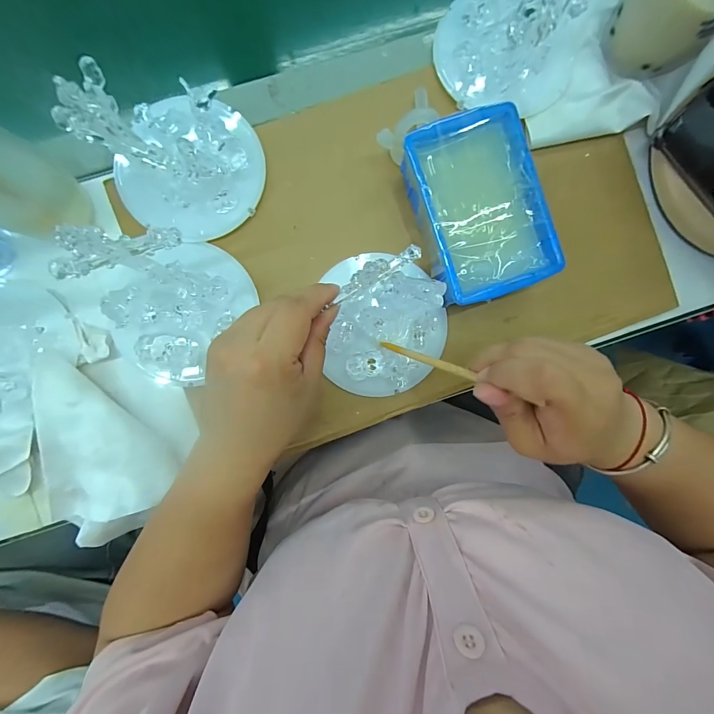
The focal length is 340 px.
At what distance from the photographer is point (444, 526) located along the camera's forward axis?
226mm

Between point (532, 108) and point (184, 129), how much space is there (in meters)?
0.320

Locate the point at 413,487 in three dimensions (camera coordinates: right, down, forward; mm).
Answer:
(55, 127, 327)

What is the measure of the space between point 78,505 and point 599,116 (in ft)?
1.970

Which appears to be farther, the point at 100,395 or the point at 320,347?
the point at 100,395

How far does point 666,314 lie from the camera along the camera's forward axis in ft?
1.090

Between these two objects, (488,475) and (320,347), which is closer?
(320,347)

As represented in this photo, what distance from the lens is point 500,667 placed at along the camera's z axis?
16.3 centimetres

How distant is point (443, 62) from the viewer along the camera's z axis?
31.4cm

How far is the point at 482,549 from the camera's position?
20.9cm

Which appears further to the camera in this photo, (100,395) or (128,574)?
(100,395)

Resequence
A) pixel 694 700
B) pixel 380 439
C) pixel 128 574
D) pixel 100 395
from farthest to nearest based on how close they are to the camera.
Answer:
pixel 380 439 > pixel 100 395 > pixel 128 574 > pixel 694 700

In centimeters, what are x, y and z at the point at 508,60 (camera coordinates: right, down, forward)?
(13.7, -26.9, 30.5)

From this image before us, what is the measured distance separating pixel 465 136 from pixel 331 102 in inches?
5.33

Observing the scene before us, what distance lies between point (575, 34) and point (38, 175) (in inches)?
18.82

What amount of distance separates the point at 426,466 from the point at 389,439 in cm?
5.4

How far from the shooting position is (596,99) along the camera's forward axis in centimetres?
30.7

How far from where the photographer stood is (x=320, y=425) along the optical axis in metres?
0.316

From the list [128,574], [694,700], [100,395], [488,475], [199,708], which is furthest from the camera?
[488,475]

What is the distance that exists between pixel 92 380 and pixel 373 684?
31.0cm

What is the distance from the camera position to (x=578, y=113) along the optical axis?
1.017 feet

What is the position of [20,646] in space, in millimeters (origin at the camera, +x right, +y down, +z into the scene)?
(-409, 353, 409)

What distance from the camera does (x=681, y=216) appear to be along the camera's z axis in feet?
1.052
